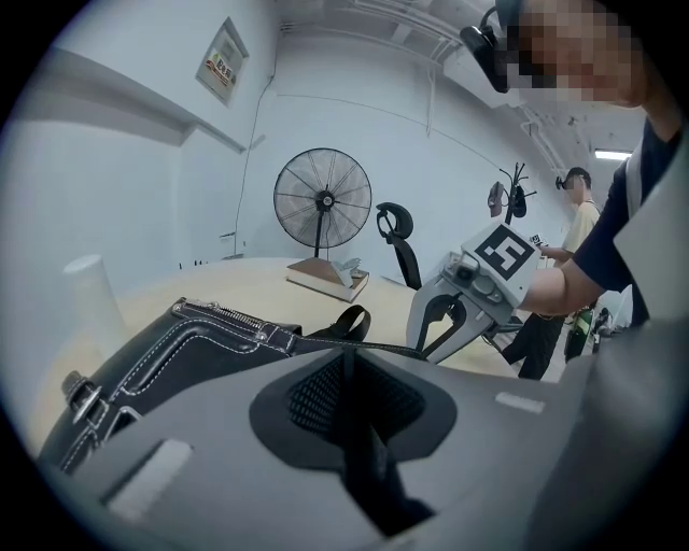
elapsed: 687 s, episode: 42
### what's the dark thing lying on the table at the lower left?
It's a black bag with white stitching and a zipper.

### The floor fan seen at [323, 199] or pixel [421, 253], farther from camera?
pixel [421, 253]

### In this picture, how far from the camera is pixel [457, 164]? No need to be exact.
about 1.5 m

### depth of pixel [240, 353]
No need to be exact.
about 0.1 m

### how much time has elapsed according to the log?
The elapsed time is 687 s.

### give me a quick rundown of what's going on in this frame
A person wearing a head-mounted device is using a hand-held gripper with a square black-and-white marker at a table, where a black bag with white stitching lies in front of the camera. Behind the table are a fan, a chair and a coat rack against a white wall. Another person stands in the background on the right.

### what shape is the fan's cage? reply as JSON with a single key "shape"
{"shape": "round"}

